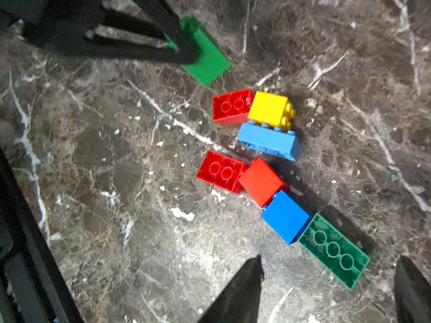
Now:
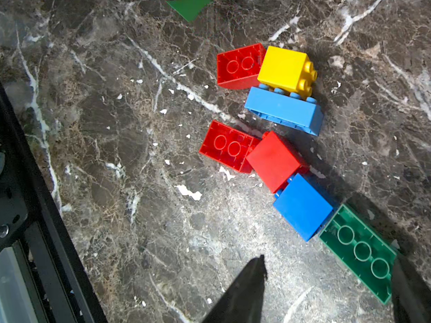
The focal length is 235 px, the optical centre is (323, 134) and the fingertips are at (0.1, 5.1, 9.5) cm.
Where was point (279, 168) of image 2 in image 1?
[265, 187]
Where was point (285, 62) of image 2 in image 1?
[270, 103]
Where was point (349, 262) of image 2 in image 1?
[324, 260]
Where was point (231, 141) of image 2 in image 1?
[224, 167]
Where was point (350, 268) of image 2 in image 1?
[324, 265]
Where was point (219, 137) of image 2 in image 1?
[213, 164]
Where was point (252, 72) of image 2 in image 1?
[243, 111]
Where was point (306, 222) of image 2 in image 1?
[288, 230]
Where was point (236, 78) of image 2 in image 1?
[228, 116]
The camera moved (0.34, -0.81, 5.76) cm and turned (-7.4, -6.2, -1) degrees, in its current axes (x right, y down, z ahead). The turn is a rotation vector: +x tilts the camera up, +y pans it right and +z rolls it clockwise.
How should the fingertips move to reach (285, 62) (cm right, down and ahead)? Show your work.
In image 1: (270, 103)
Lens distortion: small
Without the rotation = (270, 103) rotated by (7.4, 6.2, 1) degrees = (296, 72)
Disparity in x = 296 - 285 = 11 px
Pixels from centre = 296 - 323 = -27 px
Depth = (focal length * move right - pixels from centre * move ahead) / disparity = (235 * 0.34 - (-27) * 5.76) / 11 = (79.9 - (-155.52)) / 11 = 235.42 / 11 = 21.4 cm
Right of the camera: about -3.5 cm
Down from the camera: about -6.2 cm
Offset = (right, down, depth) - fingertips = (-3.5, -6.2, 21.4) - (0.1, 5.1, 9.5) = (-3.6, -11.3, 11.9) cm
Is that point where the fingertips would close? no
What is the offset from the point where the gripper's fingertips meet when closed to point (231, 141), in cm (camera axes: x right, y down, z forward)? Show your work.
In image 1: (224, 167)
Lens distortion: small
Without the rotation = (224, 167) rotated by (7.4, 6.2, 1) degrees = (253, 134)
Disparity in x = 253 - 231 = 22 px
Pixels from centre = 253 - 323 = -70 px
Depth = (focal length * move right - pixels from centre * move ahead) / disparity = (235 * 0.34 - (-70) * 5.76) / 22 = (79.9 - (-403.2)) / 22 = 483.1 / 22 = 22.0 cm
Right of the camera = (x - centre x) * depth / focal length = (231 - 323) * 22.0 / 235 = -8.6 cm
Down from the camera = (y - centre y) * depth / focal length = (141 - 134) * 22.0 / 235 = 0.7 cm
Offset = (right, down, depth) - fingertips = (-8.6, 0.7, 22.0) - (0.1, 5.1, 9.5) = (-8.7, -4.4, 12.5) cm
Is that point where the fingertips would close? no
